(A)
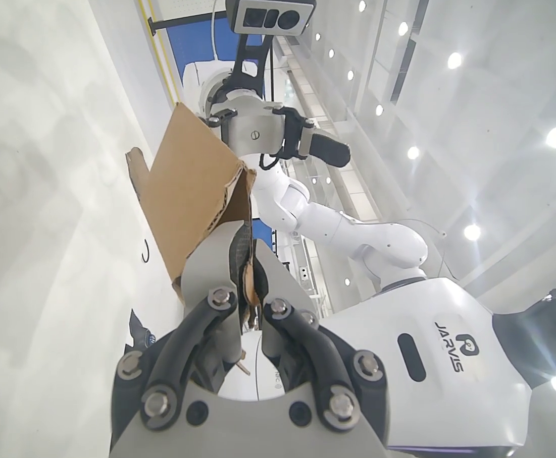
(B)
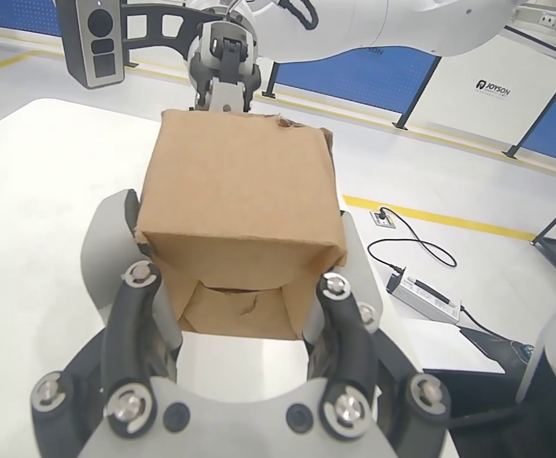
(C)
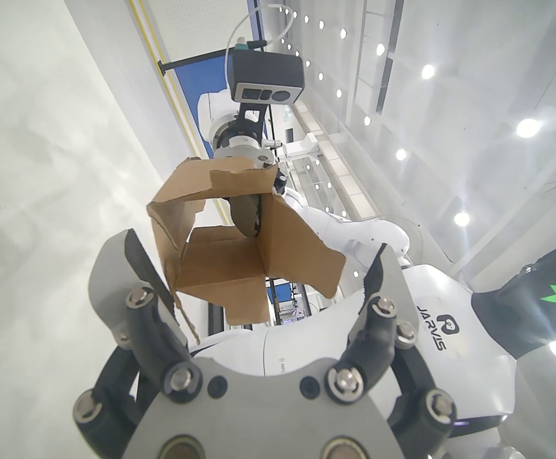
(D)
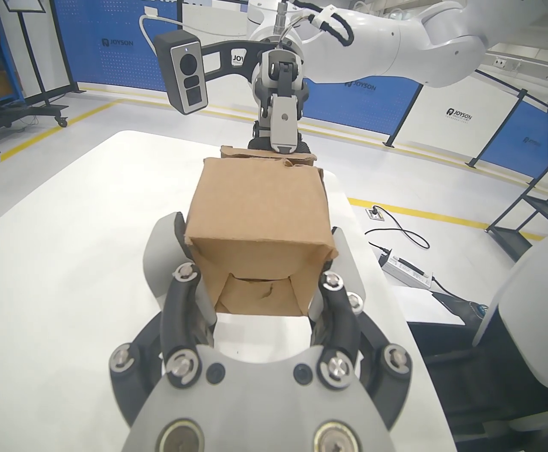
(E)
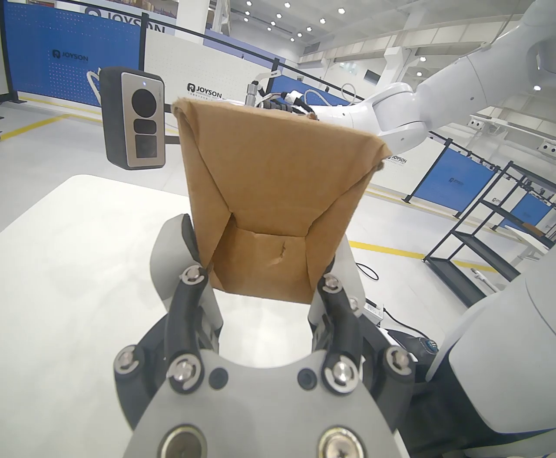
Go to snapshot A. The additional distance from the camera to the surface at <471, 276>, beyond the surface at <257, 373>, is 12.1 feet.
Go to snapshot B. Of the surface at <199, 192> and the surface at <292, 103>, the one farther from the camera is the surface at <292, 103>.
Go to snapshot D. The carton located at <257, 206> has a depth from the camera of 0.3 feet.
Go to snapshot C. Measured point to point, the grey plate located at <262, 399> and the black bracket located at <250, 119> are 1.0 feet apart.
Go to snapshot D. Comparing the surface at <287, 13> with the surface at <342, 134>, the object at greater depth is the surface at <342, 134>.
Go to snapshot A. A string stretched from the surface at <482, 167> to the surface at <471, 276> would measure 5.7 feet.
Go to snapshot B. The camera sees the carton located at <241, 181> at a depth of 0.3 feet.
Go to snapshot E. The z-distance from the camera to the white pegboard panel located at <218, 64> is 7.4 feet.
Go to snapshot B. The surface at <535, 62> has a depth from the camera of 9.2 feet.
